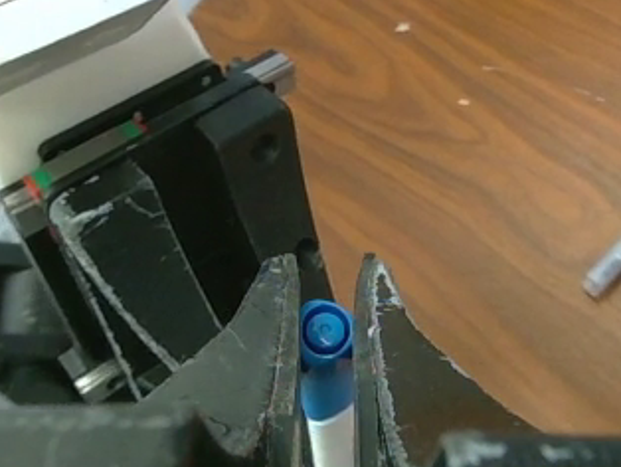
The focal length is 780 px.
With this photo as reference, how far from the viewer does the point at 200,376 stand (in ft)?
0.298

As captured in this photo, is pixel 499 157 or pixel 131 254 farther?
pixel 499 157

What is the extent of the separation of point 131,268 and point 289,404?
0.103 meters

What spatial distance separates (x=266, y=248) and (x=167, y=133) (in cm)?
3.9

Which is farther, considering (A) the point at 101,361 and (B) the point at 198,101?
(A) the point at 101,361

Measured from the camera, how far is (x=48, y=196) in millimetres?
177

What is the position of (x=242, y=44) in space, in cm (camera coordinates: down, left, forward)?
(-15.5, 5.6, 63.4)

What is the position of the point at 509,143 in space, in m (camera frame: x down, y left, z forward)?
(-0.053, -0.118, 0.455)

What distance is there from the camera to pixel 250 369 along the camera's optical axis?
93mm

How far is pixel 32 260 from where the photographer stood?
0.200 metres

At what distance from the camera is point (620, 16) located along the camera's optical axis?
1.451ft

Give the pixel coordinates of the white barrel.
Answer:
(331,450)

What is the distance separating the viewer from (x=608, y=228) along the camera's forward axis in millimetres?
402

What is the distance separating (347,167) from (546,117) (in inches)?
5.39

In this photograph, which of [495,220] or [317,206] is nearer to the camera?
[495,220]

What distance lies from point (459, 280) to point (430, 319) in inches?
1.10

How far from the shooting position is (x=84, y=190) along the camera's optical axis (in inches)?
6.93

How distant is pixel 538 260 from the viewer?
417 millimetres
